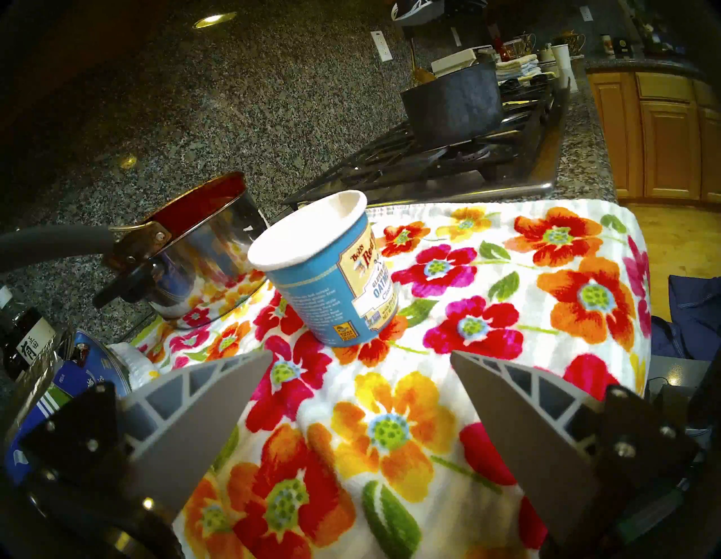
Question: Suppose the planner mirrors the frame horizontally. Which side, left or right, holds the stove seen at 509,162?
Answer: Left.

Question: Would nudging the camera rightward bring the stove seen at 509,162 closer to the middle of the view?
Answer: Yes.

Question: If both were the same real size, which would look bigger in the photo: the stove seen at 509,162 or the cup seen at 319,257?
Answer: The cup.

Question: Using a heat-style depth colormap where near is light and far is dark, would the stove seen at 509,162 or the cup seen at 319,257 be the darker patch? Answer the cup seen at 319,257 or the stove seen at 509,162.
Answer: The stove.

